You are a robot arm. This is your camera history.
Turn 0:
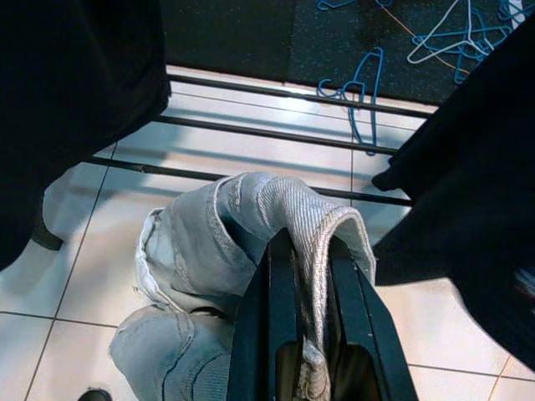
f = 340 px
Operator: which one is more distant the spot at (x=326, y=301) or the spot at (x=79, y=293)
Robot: The spot at (x=79, y=293).
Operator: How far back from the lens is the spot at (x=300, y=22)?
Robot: Approximately 93.4 centimetres.
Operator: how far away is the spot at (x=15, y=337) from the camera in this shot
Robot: Approximately 61.5 centimetres.
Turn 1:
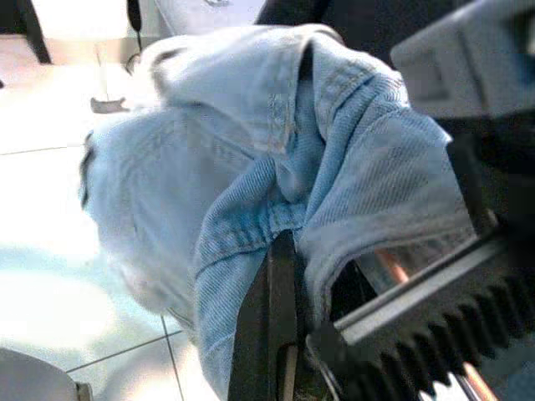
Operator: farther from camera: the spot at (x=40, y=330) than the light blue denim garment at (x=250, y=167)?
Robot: Yes.
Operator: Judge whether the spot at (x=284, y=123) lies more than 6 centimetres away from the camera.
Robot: Yes.
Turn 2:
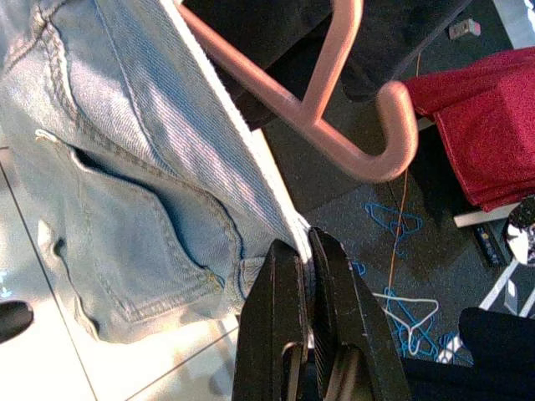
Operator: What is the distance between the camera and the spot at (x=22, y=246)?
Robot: Approximately 65.8 centimetres.
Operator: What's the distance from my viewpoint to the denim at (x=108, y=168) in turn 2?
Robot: Approximately 14.1 centimetres.
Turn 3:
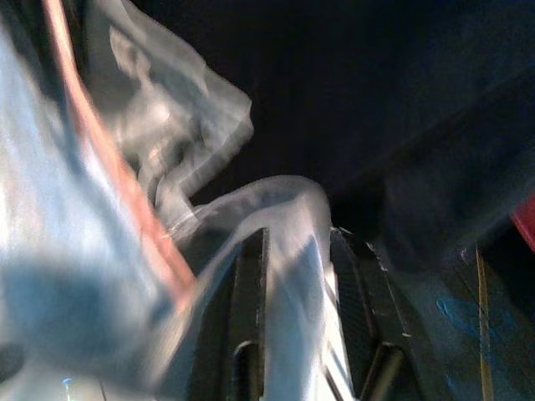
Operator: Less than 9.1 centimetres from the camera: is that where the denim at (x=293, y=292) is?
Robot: No.
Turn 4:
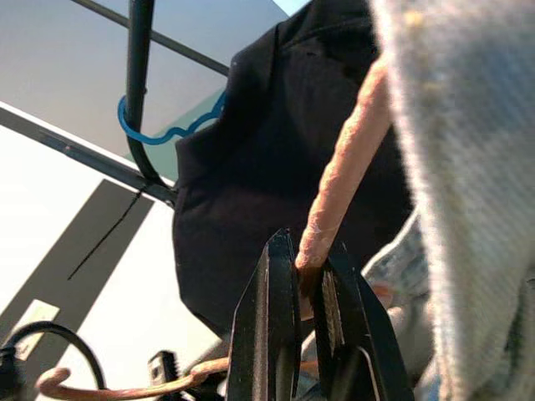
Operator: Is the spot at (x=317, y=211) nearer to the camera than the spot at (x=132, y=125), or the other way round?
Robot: The spot at (x=317, y=211).
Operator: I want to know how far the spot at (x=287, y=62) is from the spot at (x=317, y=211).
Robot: Approximately 25.0 centimetres.
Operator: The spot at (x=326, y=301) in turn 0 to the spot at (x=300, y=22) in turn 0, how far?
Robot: Approximately 99.8 centimetres.
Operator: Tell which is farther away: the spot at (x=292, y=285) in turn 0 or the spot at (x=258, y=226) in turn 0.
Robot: The spot at (x=258, y=226) in turn 0.
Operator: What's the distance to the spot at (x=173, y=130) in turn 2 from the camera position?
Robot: Approximately 10.1 centimetres.
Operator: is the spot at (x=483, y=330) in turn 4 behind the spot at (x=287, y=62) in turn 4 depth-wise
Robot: No.
